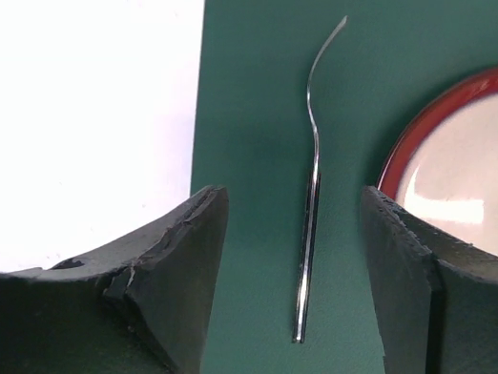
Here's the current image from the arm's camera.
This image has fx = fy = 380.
### The thin silver utensil at (x=315, y=177) or the placemat at (x=417, y=34) — which is the hand nearer to?
1) the thin silver utensil
2) the placemat
1

### State the distance between the gripper fingertips and the plate at (x=493, y=164).
1) 282mm
2) 153mm
2

